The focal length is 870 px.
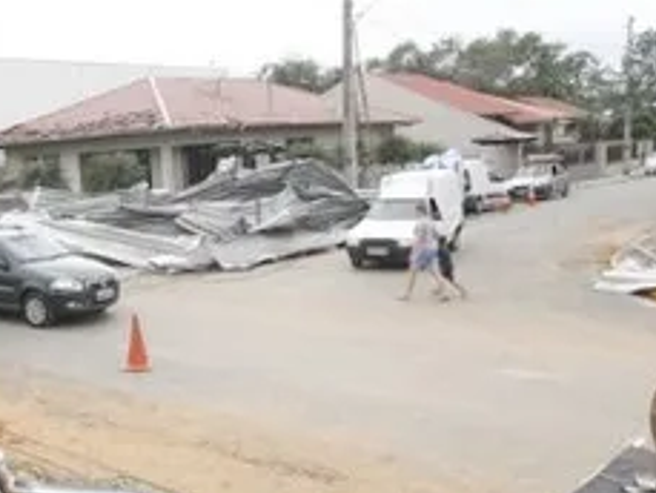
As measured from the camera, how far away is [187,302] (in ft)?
50.5

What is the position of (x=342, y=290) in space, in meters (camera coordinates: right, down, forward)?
(0.19, 0.83, 16.50)

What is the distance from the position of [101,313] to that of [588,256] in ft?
36.9

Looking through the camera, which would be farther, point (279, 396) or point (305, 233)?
point (305, 233)

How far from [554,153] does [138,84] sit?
32.8 m

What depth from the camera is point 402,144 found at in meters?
40.1

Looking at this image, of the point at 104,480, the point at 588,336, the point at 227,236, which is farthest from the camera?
the point at 227,236

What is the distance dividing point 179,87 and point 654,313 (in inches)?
951

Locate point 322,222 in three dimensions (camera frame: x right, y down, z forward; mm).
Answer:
(-269, -640, 24237)

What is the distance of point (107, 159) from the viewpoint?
2806 cm

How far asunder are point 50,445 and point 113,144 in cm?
2269

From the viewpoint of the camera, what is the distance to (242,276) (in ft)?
60.8

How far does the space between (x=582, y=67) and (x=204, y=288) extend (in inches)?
2725

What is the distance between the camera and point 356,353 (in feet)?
37.8

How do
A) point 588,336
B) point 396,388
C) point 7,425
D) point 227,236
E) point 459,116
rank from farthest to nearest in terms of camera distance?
1. point 459,116
2. point 227,236
3. point 588,336
4. point 396,388
5. point 7,425

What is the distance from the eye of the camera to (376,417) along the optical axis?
8.88 metres

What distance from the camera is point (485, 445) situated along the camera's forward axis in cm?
815

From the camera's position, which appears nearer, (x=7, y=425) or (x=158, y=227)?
(x=7, y=425)

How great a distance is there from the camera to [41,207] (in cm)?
2356

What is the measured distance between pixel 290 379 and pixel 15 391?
3.22m

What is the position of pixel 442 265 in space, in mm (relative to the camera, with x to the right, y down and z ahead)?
(1835, 341, 15591)

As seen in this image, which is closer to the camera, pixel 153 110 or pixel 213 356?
pixel 213 356

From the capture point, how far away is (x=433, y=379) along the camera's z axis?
10.3 m
